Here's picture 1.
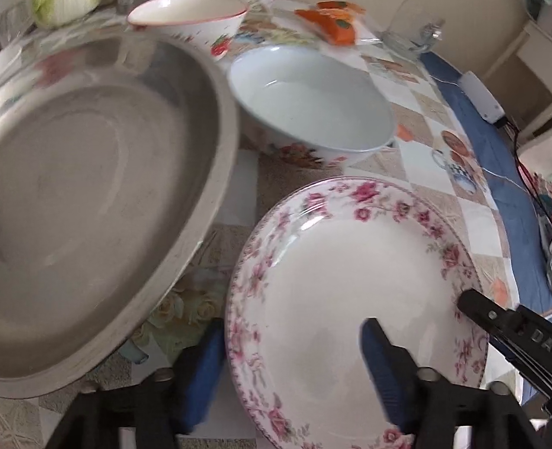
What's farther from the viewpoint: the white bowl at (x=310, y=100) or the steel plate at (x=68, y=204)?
white bowl
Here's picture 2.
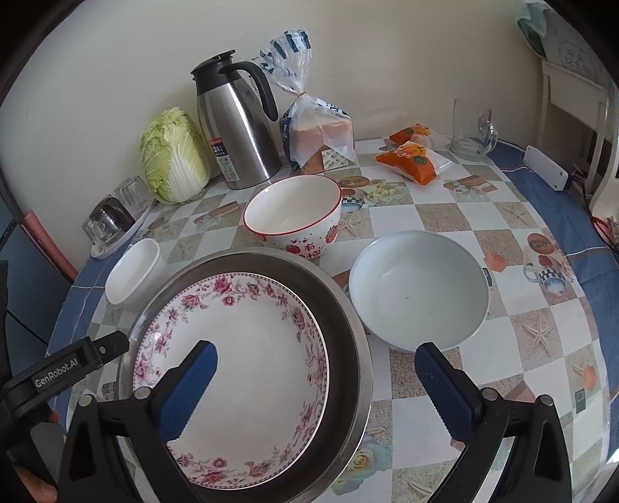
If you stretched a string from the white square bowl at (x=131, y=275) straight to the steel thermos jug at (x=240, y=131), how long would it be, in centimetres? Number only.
31.0
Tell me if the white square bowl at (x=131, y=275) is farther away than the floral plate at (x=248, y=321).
yes
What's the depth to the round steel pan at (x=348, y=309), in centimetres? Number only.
16.2
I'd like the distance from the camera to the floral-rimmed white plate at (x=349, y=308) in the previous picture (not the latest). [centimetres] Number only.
14.7
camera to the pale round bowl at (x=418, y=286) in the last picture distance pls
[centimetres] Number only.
20.9
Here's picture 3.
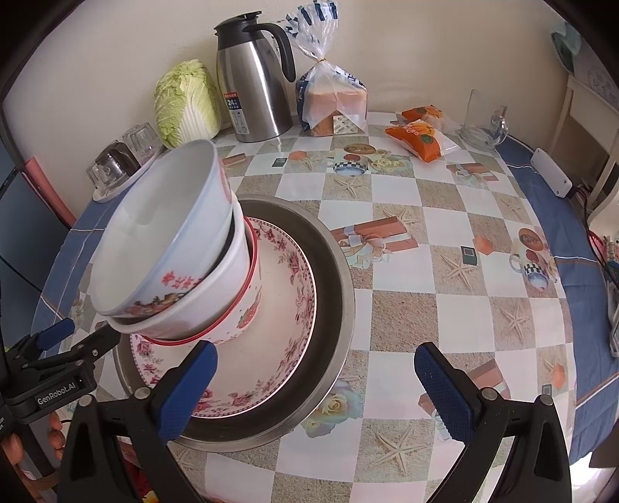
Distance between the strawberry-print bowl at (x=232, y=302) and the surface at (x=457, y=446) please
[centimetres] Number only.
22.4
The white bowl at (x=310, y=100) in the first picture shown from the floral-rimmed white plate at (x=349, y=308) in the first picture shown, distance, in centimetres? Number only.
15.9
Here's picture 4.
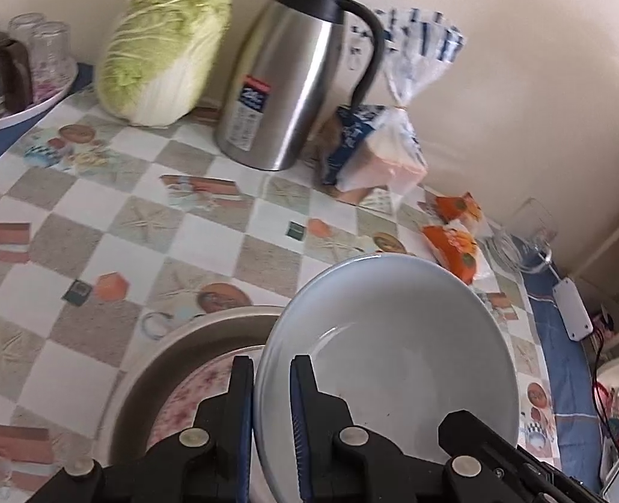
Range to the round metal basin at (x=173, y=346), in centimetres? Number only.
21.9
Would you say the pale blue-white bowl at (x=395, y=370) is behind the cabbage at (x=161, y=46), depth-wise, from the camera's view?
no
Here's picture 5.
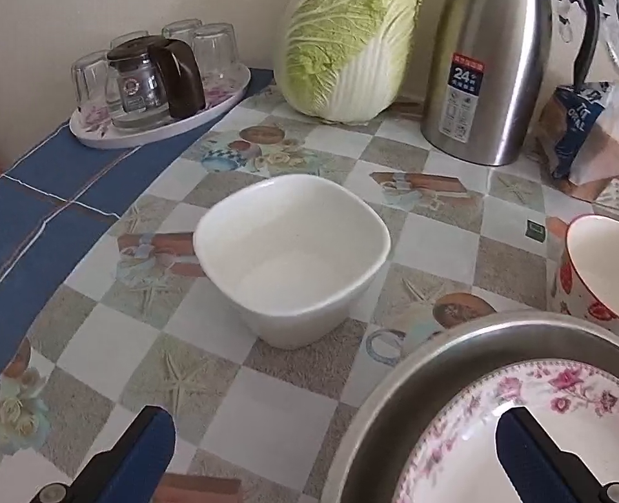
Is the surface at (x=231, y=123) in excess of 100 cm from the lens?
no
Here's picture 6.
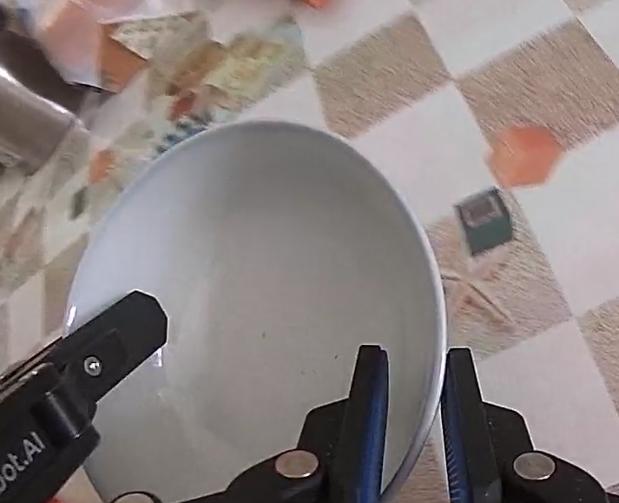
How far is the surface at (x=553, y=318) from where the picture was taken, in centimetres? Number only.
17.7
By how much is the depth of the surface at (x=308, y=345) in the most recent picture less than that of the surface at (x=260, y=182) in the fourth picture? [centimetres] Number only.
31.0
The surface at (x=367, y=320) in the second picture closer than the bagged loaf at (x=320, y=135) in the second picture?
yes
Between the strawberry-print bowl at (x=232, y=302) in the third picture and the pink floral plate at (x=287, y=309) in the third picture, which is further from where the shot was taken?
pink floral plate
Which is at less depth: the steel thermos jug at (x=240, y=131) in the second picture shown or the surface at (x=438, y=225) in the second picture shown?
surface at (x=438, y=225) in the second picture shown
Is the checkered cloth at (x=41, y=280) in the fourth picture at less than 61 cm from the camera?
yes
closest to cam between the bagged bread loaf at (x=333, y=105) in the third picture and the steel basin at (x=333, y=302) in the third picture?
steel basin
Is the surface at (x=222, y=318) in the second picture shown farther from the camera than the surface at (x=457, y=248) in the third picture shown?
no
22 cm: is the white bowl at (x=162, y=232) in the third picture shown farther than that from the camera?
no
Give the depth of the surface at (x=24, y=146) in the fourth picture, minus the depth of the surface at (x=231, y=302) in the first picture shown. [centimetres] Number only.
22.9
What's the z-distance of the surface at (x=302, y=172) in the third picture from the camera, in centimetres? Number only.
34.0
